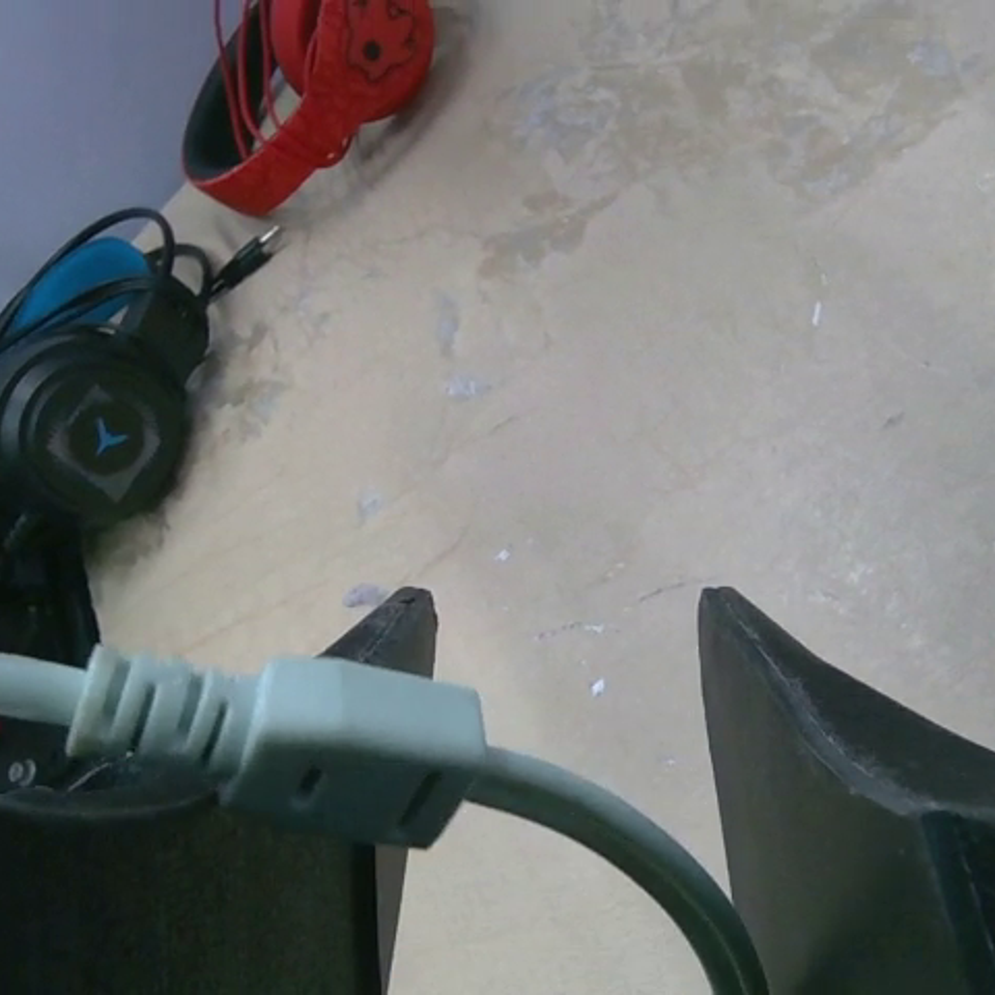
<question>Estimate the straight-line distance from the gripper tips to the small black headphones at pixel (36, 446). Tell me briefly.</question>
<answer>Roughly 15 in.</answer>
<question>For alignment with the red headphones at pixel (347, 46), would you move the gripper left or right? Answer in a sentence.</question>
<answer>That's left.</answer>
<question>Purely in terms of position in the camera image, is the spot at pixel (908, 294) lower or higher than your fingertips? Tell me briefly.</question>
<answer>In the camera image, the spot at pixel (908, 294) appears higher than the fingertips.</answer>
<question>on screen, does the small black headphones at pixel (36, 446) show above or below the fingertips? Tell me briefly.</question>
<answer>The small black headphones at pixel (36, 446) appears above the fingertips in the image.</answer>
